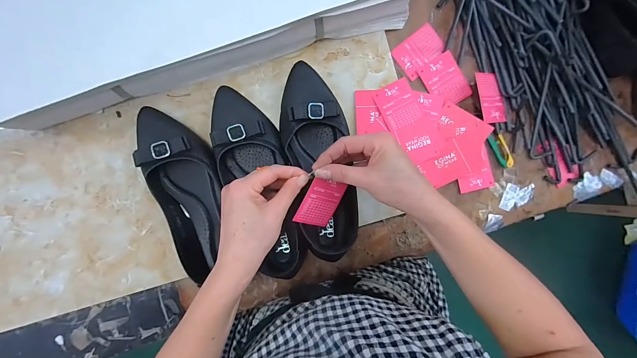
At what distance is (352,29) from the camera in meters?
0.39

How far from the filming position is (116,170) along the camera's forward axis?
0.39 metres

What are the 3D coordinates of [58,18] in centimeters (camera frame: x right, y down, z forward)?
(-39.4, -24.3, 42.6)

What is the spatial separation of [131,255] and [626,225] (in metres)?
1.74

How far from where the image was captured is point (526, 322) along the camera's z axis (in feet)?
0.94

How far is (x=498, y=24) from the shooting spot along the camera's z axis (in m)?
0.41

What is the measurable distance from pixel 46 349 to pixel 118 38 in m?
0.51

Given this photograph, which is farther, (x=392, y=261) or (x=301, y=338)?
(x=392, y=261)

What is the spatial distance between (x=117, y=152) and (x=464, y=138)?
0.48 metres

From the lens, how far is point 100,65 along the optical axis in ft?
1.58

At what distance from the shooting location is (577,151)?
428 millimetres

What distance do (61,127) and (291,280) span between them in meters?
0.38

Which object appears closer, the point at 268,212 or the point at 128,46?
the point at 268,212

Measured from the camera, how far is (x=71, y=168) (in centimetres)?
38.6

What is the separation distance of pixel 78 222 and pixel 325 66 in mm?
405

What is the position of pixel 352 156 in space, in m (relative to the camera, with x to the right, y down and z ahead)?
(0.040, -0.027, 0.332)

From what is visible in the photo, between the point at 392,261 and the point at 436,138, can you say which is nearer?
the point at 436,138

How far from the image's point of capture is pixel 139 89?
37.0 centimetres

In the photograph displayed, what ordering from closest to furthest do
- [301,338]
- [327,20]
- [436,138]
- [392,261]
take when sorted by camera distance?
[301,338] < [327,20] < [436,138] < [392,261]

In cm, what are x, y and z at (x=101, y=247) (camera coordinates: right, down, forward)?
(-29.9, 9.4, 38.7)

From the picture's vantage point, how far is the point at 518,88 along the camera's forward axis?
1.355 ft

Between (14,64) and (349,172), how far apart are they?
0.47 meters

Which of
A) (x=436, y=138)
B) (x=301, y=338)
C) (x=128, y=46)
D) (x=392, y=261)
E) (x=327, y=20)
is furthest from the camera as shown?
(x=128, y=46)
